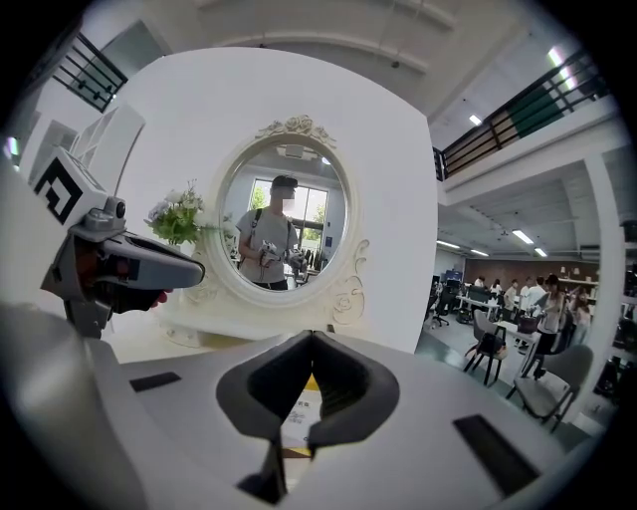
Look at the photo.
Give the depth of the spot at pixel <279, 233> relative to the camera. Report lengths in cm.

52.1 centimeters

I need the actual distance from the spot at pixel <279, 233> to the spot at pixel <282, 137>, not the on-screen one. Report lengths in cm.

36.9 centimeters

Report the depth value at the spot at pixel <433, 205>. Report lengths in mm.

578 millimeters

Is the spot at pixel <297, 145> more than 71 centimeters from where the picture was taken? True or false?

false

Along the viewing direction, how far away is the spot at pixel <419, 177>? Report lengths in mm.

560 millimeters

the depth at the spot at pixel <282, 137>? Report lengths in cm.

47.2 centimeters

